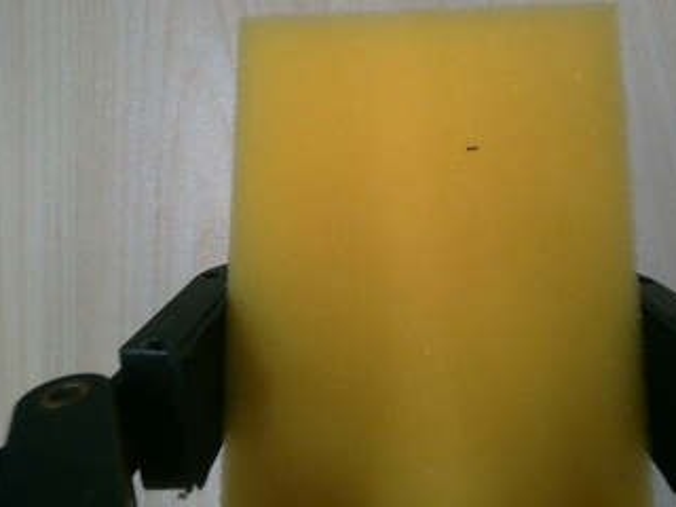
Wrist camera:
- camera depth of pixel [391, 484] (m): 0.065
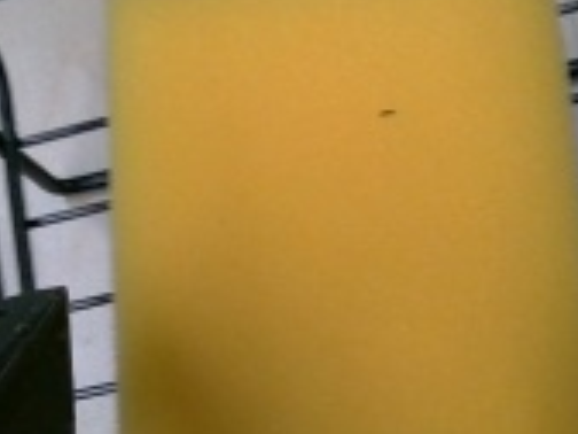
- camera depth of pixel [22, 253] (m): 0.143
